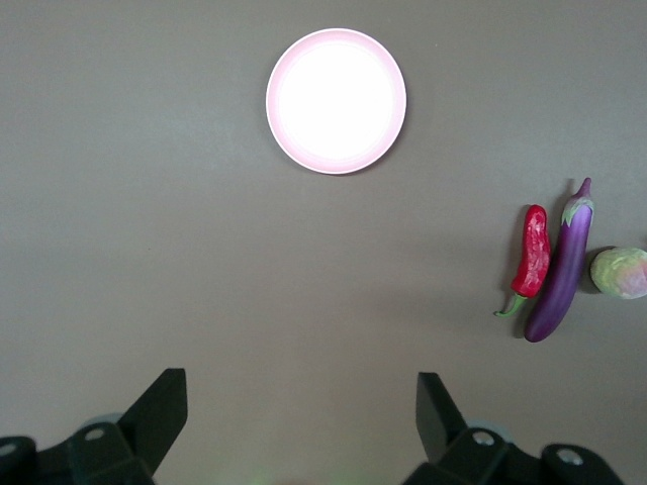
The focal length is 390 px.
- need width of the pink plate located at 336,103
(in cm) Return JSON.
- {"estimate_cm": 19.7}
